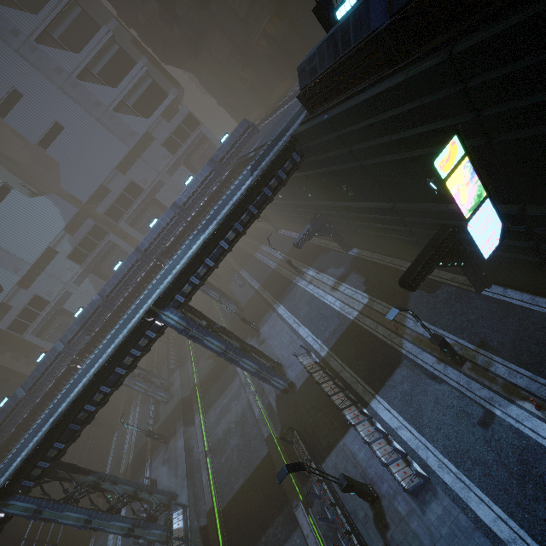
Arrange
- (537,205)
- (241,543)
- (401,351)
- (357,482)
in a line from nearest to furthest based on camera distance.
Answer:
(537,205) → (357,482) → (401,351) → (241,543)

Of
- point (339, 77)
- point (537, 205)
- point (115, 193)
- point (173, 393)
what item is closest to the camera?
point (537, 205)

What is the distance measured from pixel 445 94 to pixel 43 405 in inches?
1624

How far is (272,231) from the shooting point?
1726 inches

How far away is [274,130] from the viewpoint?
21.1 metres

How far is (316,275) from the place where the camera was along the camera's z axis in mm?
27219

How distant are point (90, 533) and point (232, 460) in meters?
20.8

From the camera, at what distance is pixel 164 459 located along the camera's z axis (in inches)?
1064

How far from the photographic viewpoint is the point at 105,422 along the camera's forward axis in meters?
41.1

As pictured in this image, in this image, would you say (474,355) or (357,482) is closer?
(357,482)

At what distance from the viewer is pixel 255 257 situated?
42.4 meters

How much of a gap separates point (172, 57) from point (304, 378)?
5651 centimetres

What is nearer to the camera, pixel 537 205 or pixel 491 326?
pixel 537 205

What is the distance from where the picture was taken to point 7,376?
49.8 metres

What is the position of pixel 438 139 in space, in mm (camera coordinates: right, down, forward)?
(5641, -4539, 9281)

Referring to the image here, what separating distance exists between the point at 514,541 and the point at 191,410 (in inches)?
1103

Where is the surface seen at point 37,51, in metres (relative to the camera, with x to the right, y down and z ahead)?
(-34.43, -32.31, 39.84)

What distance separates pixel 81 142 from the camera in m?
44.2

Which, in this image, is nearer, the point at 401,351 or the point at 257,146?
the point at 401,351

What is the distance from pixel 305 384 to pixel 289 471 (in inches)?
379

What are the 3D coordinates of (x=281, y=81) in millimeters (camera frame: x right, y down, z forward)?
(1119, -26440, 37688)

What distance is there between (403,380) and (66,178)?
54895mm

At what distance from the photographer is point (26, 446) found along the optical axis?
51.7 ft
